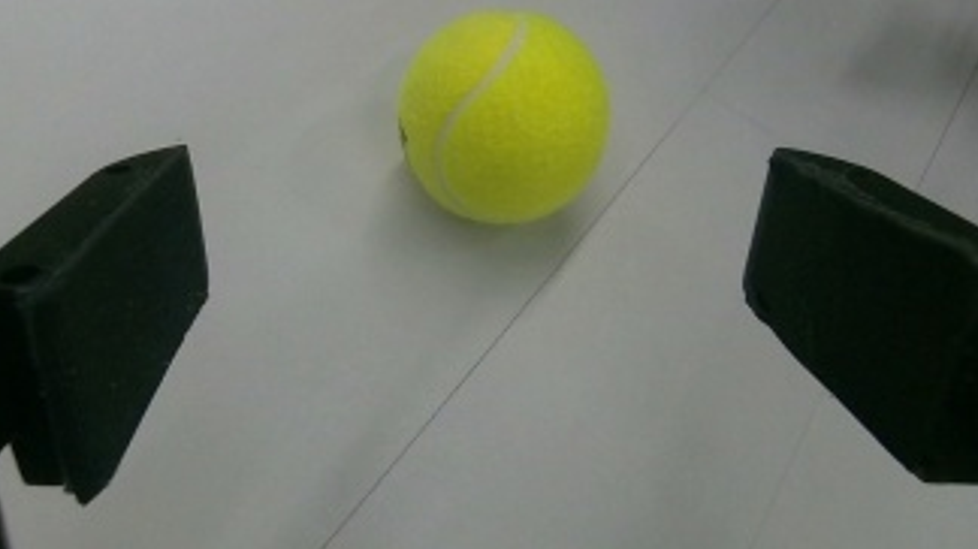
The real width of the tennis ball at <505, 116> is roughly 2.4 inches.
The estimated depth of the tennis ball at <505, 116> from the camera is 7.1 inches.
